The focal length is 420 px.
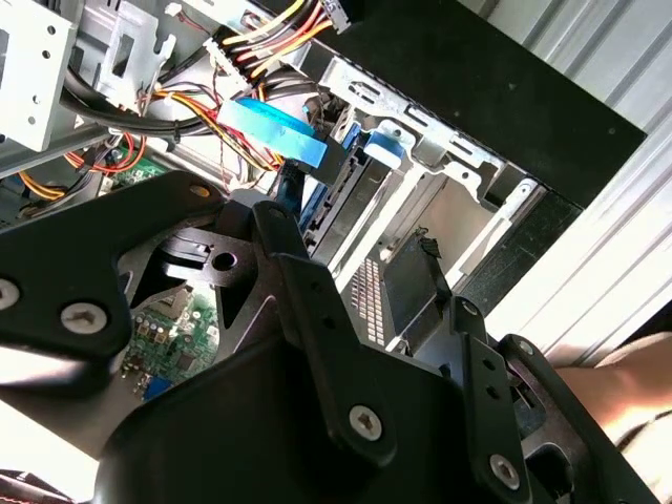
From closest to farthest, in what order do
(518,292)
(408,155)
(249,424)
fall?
(249,424) < (408,155) < (518,292)

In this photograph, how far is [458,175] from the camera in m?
0.186

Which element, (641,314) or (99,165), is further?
(641,314)

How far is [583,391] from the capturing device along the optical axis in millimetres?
404

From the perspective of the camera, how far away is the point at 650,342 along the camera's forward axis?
1.359 feet

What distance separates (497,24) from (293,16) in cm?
21.6

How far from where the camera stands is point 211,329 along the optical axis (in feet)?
1.346

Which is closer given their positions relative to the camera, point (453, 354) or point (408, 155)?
point (453, 354)

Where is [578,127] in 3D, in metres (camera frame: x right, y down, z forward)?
(0.093, -0.047, 0.158)

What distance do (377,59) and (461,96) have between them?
3.4cm

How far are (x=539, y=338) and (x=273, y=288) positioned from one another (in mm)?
397

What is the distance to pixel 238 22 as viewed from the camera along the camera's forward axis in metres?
0.153

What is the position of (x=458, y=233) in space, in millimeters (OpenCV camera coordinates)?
(76, -10, 253)

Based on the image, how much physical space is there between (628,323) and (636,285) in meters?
0.044

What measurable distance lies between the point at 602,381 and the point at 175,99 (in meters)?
0.455

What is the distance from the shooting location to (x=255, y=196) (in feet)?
0.397

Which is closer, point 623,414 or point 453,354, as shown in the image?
point 453,354

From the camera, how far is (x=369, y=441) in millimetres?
61

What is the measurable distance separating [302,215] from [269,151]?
9.0 centimetres

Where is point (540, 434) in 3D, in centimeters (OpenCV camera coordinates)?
(4.9, 4.4, 9.9)

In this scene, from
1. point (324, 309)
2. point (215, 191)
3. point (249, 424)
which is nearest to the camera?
point (249, 424)

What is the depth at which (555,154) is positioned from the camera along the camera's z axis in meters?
0.162

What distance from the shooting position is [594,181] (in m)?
0.166
